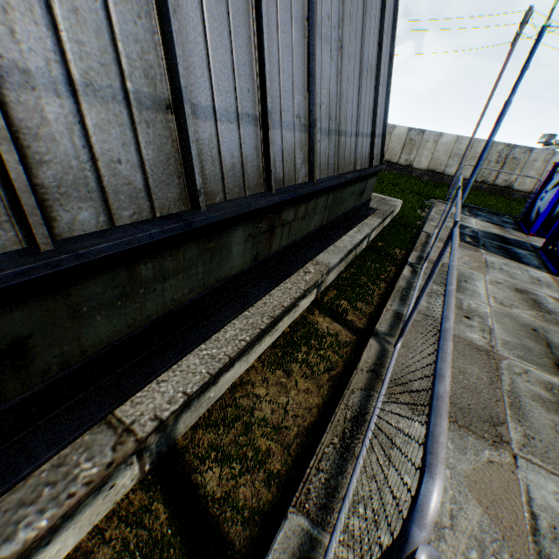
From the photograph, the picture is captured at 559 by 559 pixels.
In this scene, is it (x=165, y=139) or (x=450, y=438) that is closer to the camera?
(x=165, y=139)

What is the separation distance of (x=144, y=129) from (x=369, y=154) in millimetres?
7512

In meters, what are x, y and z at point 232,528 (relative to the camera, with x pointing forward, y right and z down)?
(2.50, -0.42, 2.23)

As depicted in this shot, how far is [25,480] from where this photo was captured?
2.03 m

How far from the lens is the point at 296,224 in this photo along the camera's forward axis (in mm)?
5469

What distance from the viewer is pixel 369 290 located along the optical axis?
650 cm

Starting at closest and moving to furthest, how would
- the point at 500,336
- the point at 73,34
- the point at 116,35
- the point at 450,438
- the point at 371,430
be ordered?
the point at 73,34 < the point at 116,35 < the point at 371,430 < the point at 450,438 < the point at 500,336

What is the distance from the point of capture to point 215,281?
3834mm

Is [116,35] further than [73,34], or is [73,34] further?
[116,35]

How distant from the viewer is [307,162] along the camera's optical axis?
200 inches

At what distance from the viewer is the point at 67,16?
184 cm

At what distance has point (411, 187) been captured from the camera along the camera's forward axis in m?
18.7

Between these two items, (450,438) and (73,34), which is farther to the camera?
(450,438)

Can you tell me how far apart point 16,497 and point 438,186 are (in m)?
24.0

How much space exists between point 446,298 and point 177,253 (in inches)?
99.9

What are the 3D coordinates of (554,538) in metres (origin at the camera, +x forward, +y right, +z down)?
(2.66, 2.61, 2.46)

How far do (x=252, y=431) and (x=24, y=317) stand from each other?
2437 millimetres

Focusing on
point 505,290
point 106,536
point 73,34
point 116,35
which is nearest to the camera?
point 73,34

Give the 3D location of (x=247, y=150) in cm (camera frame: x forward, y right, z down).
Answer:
(362, -41, -167)

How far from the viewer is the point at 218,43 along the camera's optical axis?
2930 mm

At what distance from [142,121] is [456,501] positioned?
4646 mm

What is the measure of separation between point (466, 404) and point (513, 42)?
851 inches

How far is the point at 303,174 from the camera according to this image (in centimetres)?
504
